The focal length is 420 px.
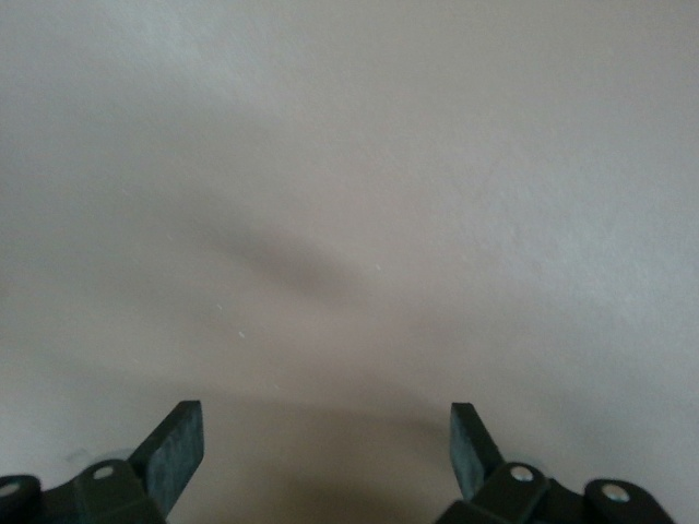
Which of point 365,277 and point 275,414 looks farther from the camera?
point 275,414

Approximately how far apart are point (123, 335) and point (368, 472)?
0.692 feet

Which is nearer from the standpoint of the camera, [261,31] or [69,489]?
[69,489]

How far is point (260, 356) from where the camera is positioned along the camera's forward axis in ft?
1.012

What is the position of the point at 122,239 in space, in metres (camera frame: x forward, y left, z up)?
(0.295, 0.161, 0.019)

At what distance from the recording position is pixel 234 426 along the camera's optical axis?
1.055 feet

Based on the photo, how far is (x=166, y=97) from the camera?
0.274 meters

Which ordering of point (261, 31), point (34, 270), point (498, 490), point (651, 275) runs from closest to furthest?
point (498, 490) → point (261, 31) → point (651, 275) → point (34, 270)

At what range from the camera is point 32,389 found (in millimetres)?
323

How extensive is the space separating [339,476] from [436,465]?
7.5 centimetres

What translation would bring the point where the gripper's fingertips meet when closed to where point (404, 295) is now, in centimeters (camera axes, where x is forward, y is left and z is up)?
(13.0, -4.6, 4.2)

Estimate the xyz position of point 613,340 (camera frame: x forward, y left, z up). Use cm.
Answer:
(29.3, -18.2, -5.1)

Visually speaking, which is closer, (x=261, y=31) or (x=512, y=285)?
(x=261, y=31)

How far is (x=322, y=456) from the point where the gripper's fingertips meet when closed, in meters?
0.181

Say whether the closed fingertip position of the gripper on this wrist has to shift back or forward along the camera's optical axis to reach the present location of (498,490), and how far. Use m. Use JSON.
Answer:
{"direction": "back", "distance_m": 0.066}

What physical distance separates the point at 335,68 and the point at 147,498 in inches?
9.83

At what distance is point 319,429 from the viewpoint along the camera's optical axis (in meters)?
0.319

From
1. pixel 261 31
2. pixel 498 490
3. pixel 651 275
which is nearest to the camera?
pixel 498 490

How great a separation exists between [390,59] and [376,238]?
113 millimetres

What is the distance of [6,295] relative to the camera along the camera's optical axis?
30.8cm

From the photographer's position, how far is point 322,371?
30.9 cm

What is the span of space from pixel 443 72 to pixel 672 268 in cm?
20.0

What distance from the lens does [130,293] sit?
303 millimetres

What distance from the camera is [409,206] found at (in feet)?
0.921

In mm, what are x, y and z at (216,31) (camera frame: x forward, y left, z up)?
(264, 85, 148)

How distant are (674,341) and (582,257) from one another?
0.298 feet

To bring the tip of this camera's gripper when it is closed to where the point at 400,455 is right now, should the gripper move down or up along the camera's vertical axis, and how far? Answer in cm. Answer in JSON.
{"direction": "down", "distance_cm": 8.2}
